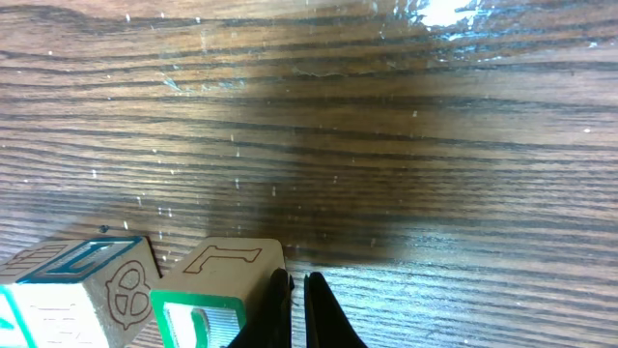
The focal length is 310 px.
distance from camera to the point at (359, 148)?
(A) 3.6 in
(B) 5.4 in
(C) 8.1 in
A
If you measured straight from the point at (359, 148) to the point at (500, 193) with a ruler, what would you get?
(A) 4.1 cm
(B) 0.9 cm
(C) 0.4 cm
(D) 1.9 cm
A
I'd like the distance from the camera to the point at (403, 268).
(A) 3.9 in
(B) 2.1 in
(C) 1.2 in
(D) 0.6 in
A
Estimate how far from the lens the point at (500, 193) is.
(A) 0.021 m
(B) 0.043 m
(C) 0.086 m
C
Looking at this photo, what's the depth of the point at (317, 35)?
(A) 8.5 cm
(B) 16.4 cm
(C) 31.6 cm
A
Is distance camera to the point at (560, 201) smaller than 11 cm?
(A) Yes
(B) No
A
